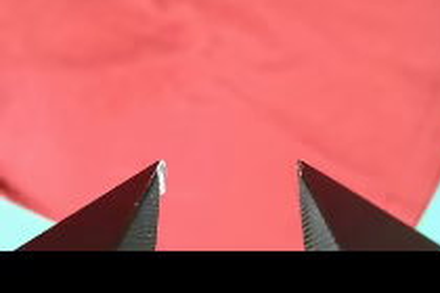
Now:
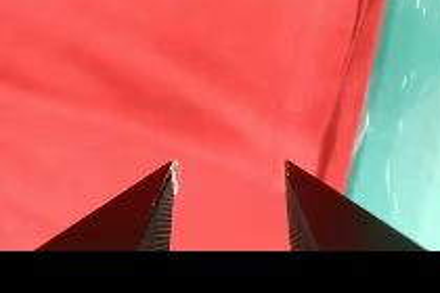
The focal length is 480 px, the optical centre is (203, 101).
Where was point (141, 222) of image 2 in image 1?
on the gripper
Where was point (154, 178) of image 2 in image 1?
on the gripper
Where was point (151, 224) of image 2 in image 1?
on the gripper
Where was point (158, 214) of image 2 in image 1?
on the gripper
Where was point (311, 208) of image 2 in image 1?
on the gripper
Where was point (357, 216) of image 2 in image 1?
on the gripper
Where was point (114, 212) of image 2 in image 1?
on the gripper
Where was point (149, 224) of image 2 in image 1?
on the gripper
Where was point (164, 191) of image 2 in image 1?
on the gripper
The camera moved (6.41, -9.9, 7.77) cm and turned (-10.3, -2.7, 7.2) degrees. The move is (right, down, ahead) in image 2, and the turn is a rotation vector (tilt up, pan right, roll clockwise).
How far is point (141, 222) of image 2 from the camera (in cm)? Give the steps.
Same point in image 1: it moves with the camera, so can't triangulate
Depth: about 12.2 cm
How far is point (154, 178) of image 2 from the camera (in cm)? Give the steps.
Same point in image 1: it moves with the camera, so can't triangulate
Depth: about 15.1 cm
